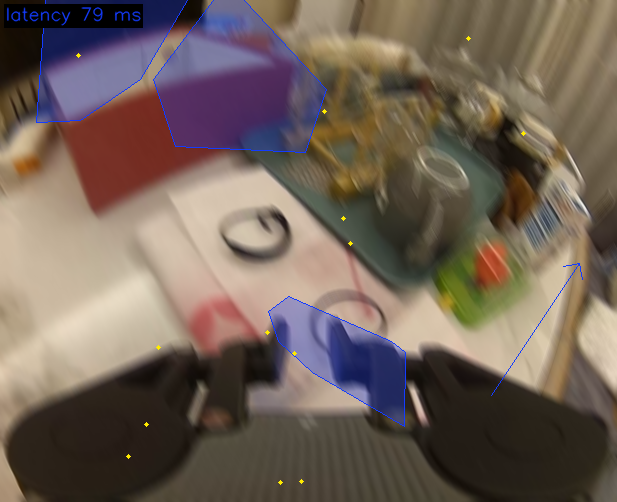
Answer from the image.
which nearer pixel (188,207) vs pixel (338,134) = pixel (188,207)
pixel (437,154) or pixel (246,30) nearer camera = pixel (437,154)
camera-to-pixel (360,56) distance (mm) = 410
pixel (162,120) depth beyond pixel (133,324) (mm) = 49
